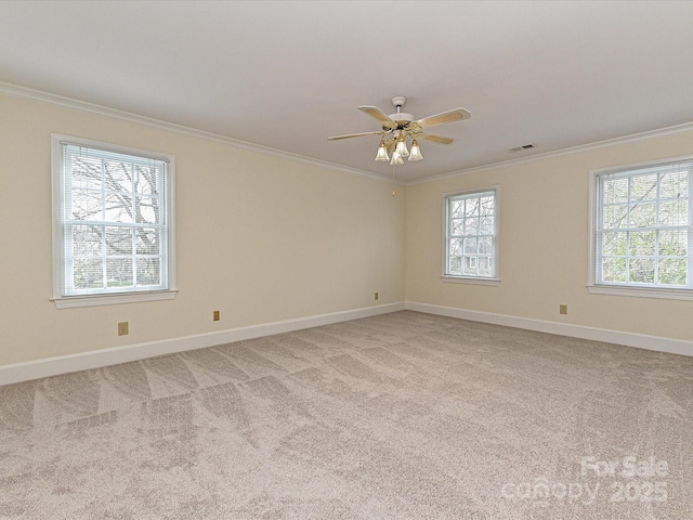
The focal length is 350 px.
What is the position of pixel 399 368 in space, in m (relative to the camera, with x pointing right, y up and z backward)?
(0.50, -1.03, -3.35)

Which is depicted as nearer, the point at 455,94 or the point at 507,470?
the point at 507,470

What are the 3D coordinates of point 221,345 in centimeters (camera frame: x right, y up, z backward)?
(-148, -100, -418)

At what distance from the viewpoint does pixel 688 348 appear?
12.3ft

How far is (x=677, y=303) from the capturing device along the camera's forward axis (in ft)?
12.6

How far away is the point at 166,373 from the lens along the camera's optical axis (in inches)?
127

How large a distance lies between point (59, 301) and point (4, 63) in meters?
1.90

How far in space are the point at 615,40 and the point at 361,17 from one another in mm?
1616

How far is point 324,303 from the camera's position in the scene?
5355 millimetres

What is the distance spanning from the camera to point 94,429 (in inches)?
87.0

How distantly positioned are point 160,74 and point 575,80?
10.4ft

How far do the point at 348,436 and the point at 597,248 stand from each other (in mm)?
4049

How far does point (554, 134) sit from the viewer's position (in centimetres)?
402

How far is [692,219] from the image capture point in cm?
377

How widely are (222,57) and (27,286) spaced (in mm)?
2557

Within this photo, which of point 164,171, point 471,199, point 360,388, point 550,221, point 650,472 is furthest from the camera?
point 471,199

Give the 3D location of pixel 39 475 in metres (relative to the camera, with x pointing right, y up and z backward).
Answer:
(-1.52, -1.07, -1.76)

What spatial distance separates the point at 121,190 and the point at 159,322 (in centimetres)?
141

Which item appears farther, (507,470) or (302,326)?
(302,326)

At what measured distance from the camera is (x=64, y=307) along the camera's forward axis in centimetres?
321

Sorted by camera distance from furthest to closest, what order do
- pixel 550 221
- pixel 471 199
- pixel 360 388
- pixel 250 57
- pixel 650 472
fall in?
pixel 471 199 > pixel 550 221 > pixel 360 388 > pixel 250 57 > pixel 650 472

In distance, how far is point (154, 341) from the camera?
3.74 meters

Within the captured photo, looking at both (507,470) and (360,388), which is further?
(360,388)
